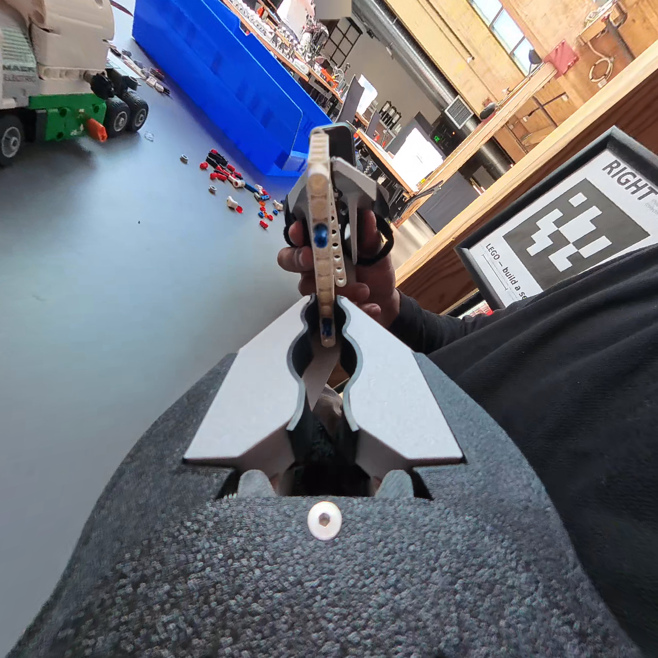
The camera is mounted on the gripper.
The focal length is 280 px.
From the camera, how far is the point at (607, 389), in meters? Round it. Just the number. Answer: 0.19
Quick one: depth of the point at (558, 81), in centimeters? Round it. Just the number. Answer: 392
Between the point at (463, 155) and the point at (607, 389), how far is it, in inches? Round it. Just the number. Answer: 208
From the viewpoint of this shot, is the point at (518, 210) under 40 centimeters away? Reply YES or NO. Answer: NO.
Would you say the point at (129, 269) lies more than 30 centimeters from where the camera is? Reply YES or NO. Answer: NO.
